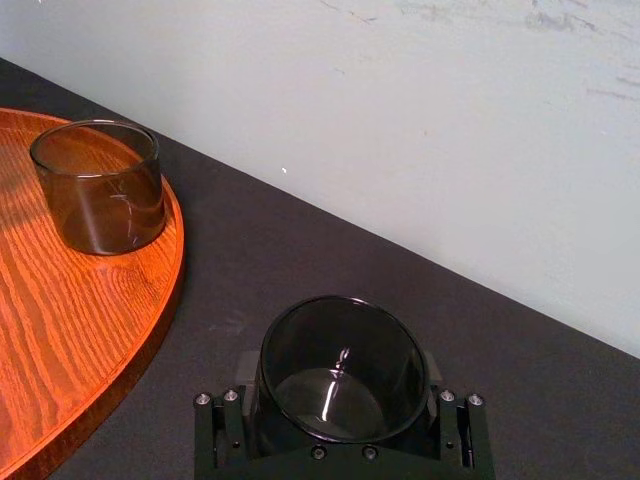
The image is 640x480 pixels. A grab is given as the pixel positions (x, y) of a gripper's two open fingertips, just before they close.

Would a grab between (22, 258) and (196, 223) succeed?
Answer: No

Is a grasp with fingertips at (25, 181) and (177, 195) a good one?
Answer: Yes

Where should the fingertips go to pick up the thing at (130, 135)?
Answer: [[21, 197], [178, 178]]

